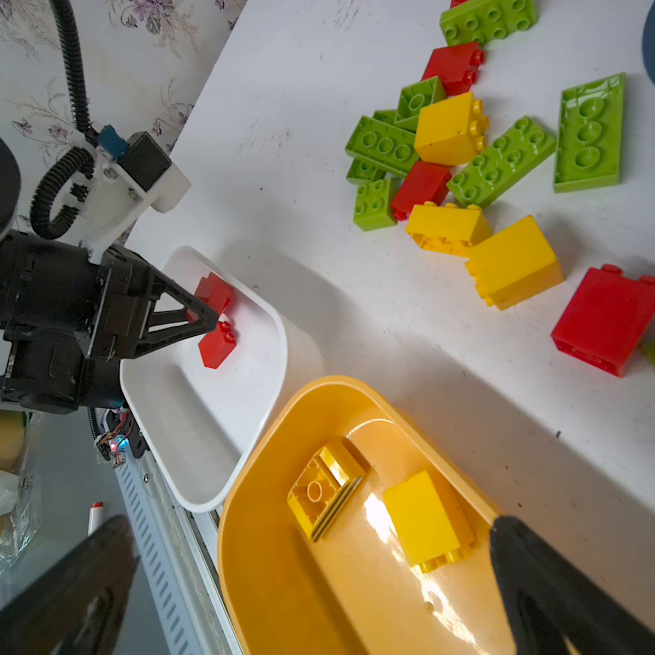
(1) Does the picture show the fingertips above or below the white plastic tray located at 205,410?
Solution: The fingertips appear below the white plastic tray located at 205,410 in the picture.
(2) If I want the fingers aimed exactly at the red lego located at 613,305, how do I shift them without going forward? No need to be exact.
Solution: Translate 15 cm right and 2 cm up.
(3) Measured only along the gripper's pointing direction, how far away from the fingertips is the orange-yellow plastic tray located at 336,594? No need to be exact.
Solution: About 9 cm.
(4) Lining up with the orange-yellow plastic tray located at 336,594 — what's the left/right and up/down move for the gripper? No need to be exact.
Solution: 2 cm right and 19 cm down in the gripper's own frame.
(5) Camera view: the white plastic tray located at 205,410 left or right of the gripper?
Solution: Confirmed: left.
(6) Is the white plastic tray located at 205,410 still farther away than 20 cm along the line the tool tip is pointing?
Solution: Yep
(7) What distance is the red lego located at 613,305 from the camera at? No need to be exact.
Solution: Looks like 18 cm.
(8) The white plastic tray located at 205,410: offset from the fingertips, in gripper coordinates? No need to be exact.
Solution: The TCP reaches the white plastic tray located at 205,410 after a tool-frame translation of 11 cm left, 17 cm down and 26 cm forward.
